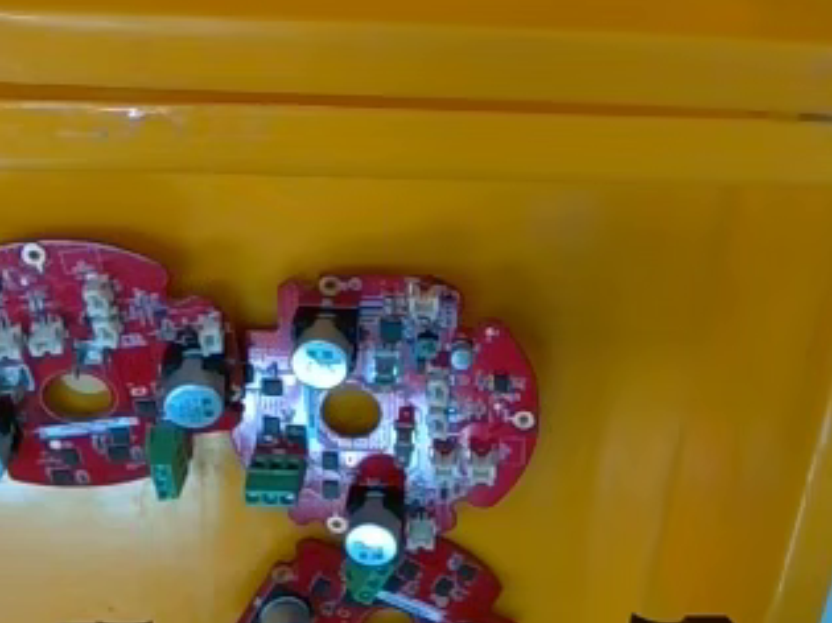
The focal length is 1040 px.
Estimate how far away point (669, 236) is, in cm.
29.4
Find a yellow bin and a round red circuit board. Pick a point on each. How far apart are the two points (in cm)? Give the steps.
Yellow bin: at (714, 357), depth: about 30.2 cm
Round red circuit board: at (445, 410), depth: about 29.6 cm
Gap across the image: about 8.0 cm
Depth gap = 30.2 - 29.6 = 0.6 cm
Straight-line distance = sqrt(gap across the image^2 + depth gap^2) = sqrt(8.0^2 + 0.6^2) = 8.0 cm
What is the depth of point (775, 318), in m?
0.270
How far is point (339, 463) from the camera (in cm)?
30.9
